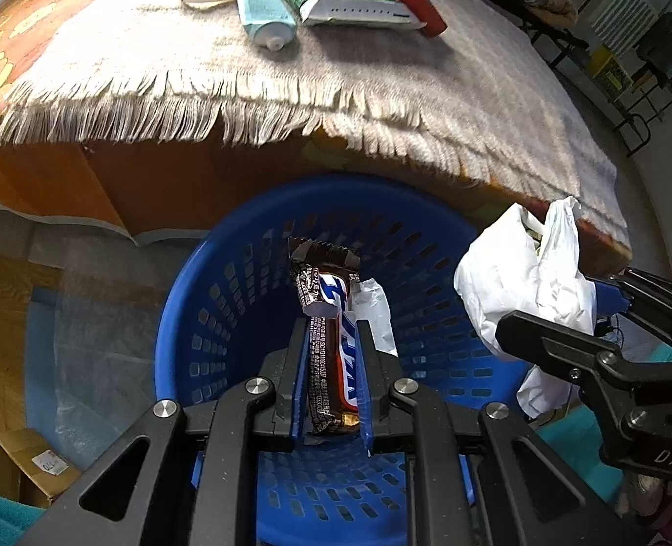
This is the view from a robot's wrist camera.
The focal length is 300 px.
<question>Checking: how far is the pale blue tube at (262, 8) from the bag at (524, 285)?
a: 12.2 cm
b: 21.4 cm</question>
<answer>b</answer>
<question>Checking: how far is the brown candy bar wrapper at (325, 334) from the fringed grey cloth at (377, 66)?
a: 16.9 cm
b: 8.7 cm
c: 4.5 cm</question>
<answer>a</answer>
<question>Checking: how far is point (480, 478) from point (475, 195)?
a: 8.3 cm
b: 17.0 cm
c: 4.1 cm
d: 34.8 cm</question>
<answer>b</answer>
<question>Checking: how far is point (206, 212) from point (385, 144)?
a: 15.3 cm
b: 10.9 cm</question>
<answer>a</answer>
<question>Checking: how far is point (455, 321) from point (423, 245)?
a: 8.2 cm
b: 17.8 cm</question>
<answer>a</answer>
